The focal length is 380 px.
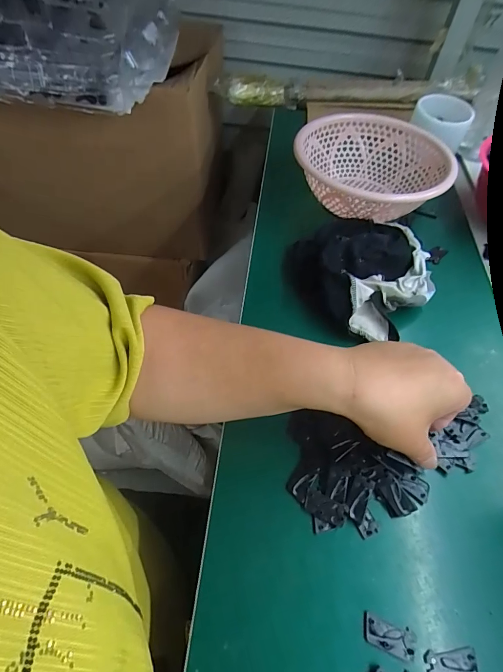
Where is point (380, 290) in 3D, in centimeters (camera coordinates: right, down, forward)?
(13.4, -4.7, 39.3)

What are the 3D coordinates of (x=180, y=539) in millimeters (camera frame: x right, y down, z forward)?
(-80, 229, 424)

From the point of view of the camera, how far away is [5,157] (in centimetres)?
66.9

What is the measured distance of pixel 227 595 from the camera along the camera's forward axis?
272mm

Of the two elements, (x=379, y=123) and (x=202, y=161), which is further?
(x=202, y=161)

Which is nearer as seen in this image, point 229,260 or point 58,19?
point 58,19

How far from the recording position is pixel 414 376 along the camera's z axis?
0.874 feet

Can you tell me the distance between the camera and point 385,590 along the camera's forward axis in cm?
27.4

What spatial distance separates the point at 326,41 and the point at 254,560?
929 mm

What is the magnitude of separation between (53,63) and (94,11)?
0.283ft

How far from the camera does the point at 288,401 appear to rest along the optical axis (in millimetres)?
272

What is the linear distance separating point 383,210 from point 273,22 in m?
0.570

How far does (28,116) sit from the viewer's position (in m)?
0.573

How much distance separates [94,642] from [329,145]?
1.933 feet

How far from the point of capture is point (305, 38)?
2.538ft

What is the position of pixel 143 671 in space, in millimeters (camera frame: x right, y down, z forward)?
(-61, 189, 212)

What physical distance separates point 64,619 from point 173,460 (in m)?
0.783

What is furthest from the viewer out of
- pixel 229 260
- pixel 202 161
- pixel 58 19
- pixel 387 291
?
pixel 229 260

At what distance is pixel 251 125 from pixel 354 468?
89.1cm

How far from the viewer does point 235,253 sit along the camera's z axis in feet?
2.953

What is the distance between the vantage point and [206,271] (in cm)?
91.8

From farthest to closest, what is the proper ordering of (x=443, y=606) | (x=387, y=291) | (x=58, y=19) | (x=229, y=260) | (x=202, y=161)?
(x=229, y=260)
(x=202, y=161)
(x=58, y=19)
(x=387, y=291)
(x=443, y=606)

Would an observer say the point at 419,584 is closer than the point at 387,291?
Yes
